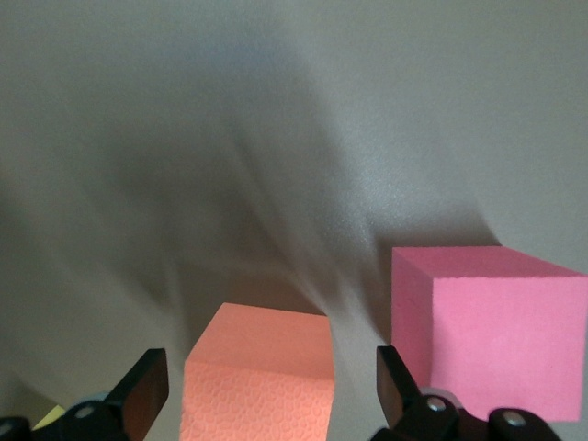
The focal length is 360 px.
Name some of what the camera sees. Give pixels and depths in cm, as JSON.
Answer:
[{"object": "orange block", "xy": [261, 367], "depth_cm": 13.8}]

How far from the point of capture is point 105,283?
7.66 inches

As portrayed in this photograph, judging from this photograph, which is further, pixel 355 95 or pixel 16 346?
pixel 16 346

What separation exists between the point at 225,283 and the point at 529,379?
0.143m

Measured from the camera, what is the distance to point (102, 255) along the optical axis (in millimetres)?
192

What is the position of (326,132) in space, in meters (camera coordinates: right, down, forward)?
(0.015, -0.045, 0.181)

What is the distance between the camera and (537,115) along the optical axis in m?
0.177

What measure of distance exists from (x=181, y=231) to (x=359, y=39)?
133 millimetres

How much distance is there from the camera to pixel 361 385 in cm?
19.9

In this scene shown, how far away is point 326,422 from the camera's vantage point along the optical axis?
136 mm

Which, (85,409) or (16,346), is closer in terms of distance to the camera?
(85,409)

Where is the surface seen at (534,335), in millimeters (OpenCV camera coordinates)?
(90, 43, 134)

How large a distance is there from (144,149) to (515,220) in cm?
19.7

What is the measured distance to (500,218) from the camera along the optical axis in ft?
0.607

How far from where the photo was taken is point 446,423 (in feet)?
0.313

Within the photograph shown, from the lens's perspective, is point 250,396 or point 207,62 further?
point 207,62

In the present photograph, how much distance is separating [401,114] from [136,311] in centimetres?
17.7

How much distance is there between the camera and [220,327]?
165mm
